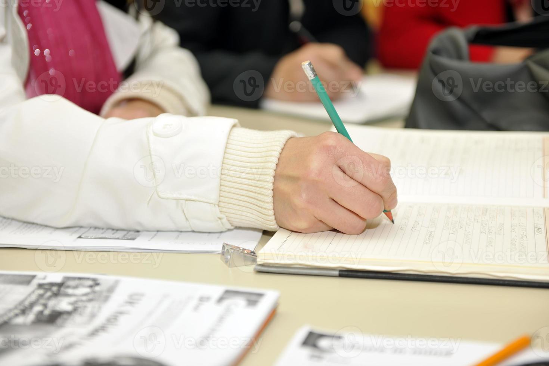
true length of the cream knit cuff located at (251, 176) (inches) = 3.3
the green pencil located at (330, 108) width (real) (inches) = 0.3
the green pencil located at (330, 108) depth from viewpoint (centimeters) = 72.3
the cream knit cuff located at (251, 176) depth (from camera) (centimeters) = 70.0
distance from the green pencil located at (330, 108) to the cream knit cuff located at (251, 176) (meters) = 0.097
